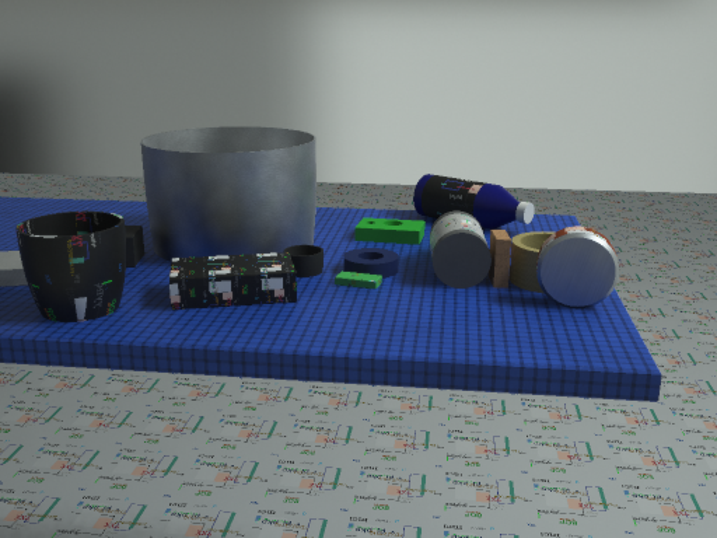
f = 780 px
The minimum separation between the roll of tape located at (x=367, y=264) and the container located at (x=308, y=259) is 1.0 in.
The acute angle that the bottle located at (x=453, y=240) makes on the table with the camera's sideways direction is 87 degrees.
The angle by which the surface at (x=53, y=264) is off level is 87 degrees.
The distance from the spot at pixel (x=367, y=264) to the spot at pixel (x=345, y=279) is 1.5 in.
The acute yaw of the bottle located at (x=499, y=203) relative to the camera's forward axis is 49 degrees.
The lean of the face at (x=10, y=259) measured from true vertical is 90 degrees.
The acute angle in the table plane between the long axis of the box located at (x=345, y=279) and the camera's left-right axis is 18 degrees.
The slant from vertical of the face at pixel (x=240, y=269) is 88 degrees.
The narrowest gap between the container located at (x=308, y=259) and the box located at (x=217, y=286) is 0.5 in.
